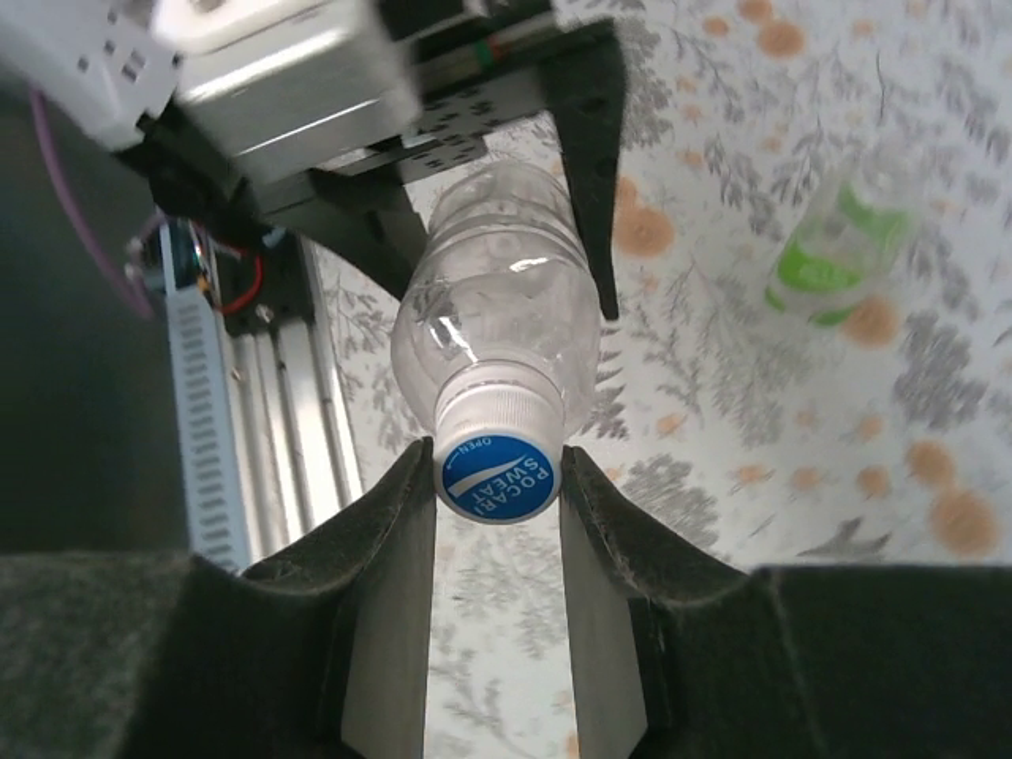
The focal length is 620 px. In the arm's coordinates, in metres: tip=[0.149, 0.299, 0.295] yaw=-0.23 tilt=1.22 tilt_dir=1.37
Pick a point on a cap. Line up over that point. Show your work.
Cap: at (498, 476)
Spot straight below the gripper: (501, 456)
Offset right in the image ≈ 0.002 m
Offset up in the image ≈ -0.010 m
Image right, in the arm's axes = (cos(yaw), sin(yaw)) = (cos(-0.23), sin(-0.23)) = (0.974, -0.228)
Image up, in the arm's axes = (-sin(yaw), cos(yaw)) = (0.228, 0.974)
Move = offset right * image right + offset up * image up = 0.002 * (0.974, -0.228) + (-0.010) * (0.228, 0.974) = (0.000, -0.010) m
Goal = tip + move = (0.149, 0.299) + (0.000, -0.010) = (0.149, 0.289) m
Distance to move = sqrt(0.000^2 + (-0.010)^2) = 0.010 m
Already lined up (within 0.02 m)? 0.010 < 0.02, so yes
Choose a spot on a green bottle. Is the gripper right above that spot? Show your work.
Green bottle: at (838, 255)
Spot straight below the gripper: (501, 456)
Offset right in the image ≈ 0.171 m
Offset up in the image ≈ 0.152 m
Image right, in the arm's axes = (cos(yaw), sin(yaw)) = (cos(-0.23), sin(-0.23)) = (0.974, -0.228)
Image up, in the arm's axes = (-sin(yaw), cos(yaw)) = (0.228, 0.974)
Move = offset right * image right + offset up * image up = 0.171 * (0.974, -0.228) + 0.152 * (0.228, 0.974) = (0.201, 0.109) m
Goal = tip + move = (0.149, 0.299) + (0.201, 0.109) = (0.350, 0.408) m
Distance to move = sqrt(0.201^2 + 0.109^2) = 0.229 m
Lined up (within 0.02 m)? 0.229 >= 0.02, so no
